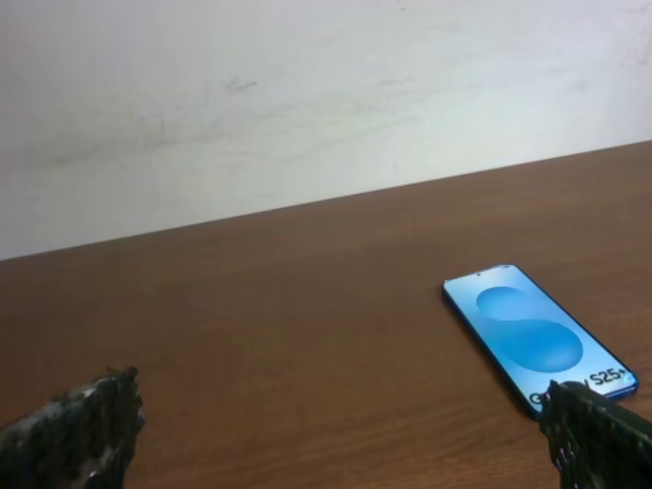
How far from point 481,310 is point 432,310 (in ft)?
0.142

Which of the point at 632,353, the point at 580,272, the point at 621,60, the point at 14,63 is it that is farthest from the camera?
the point at 621,60

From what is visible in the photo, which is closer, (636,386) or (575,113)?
(636,386)

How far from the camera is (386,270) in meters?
0.451

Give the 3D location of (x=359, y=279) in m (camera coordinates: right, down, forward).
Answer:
(0.034, 0.035, 0.447)

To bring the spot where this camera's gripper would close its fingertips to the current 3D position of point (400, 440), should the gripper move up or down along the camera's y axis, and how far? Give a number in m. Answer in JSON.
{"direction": "down", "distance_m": 0.092}

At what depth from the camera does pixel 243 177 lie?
0.613 metres

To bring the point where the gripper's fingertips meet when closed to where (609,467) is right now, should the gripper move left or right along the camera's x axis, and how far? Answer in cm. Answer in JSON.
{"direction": "right", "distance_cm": 4.6}

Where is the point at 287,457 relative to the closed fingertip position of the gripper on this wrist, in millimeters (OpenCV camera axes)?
(-29, 103, 190)

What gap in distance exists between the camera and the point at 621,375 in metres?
0.278

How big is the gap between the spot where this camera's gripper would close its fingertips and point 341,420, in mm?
224

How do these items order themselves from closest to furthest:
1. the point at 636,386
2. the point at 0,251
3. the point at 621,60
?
the point at 636,386 → the point at 621,60 → the point at 0,251

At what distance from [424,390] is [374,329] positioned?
7.9 cm

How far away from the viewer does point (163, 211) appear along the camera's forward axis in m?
0.628

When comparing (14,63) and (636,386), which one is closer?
(636,386)

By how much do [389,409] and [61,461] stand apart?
25.6 cm

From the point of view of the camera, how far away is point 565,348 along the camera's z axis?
308mm

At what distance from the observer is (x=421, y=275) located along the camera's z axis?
1.428ft

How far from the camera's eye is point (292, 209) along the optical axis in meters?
0.626

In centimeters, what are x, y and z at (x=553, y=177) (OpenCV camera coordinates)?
(30.7, -9.1, 57.7)

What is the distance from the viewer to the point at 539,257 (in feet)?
1.394

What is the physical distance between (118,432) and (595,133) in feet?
2.343

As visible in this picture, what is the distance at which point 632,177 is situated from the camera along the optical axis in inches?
21.16

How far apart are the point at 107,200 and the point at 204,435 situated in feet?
1.368

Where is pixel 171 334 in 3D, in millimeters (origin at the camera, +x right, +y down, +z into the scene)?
(-144, 85, 423)

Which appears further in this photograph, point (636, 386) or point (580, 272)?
point (580, 272)

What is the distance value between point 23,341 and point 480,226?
0.497 meters
